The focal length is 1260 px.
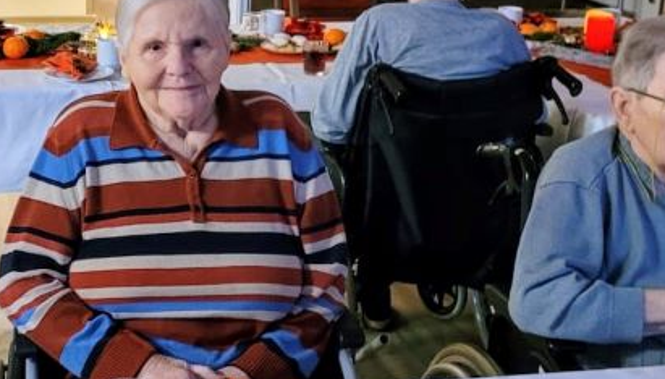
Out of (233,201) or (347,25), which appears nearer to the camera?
(233,201)

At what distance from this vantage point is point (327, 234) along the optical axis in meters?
1.95

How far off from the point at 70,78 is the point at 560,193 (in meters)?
1.54

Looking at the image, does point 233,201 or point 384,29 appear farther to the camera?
point 384,29

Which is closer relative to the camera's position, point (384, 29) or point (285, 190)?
point (285, 190)

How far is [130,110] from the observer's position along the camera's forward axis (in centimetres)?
188

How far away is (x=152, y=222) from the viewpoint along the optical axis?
1.86m

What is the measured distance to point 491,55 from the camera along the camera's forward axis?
2.92 metres

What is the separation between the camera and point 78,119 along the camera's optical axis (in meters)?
1.87

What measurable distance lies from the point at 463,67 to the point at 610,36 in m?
0.86

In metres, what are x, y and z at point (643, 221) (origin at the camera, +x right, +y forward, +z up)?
(0.47, 1.97, -0.05)

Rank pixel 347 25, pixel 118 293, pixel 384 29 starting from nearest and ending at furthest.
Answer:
pixel 118 293 → pixel 384 29 → pixel 347 25

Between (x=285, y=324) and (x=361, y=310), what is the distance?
4.74 ft

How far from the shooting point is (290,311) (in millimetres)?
1945

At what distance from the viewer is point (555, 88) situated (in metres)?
3.23

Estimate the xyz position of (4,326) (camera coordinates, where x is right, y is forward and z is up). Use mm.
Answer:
(-911, 3421, -378)

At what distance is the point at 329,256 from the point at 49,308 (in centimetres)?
44

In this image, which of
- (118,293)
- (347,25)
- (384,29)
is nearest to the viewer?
(118,293)

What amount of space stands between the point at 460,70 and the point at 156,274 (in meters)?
1.24

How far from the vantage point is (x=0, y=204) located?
4.65 meters

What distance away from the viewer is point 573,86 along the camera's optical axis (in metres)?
2.76

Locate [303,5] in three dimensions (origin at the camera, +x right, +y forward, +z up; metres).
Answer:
(-0.12, 5.17, 0.74)

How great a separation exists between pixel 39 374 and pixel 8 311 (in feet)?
0.41
